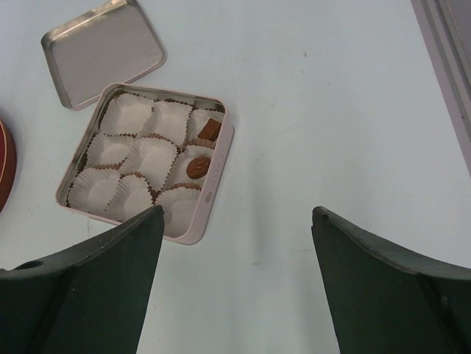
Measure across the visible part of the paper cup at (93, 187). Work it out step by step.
Physical size: about 5.8 cm
Edges: (86, 211), (99, 170)
Apparent size = sqrt((99 - 86)^2 + (211 - 170)^2) = 43 px
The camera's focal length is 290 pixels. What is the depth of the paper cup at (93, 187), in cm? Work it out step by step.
Distance = focal length * physical size / apparent size = 290 * 5.8 / 43 = 39.1 cm
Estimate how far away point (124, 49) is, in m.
0.480
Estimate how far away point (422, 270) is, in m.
0.068
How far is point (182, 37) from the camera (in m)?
0.470
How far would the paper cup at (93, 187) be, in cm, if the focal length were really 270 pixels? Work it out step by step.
Distance = focal length * physical size / apparent size = 270 * 5.8 / 43 = 36.4 cm
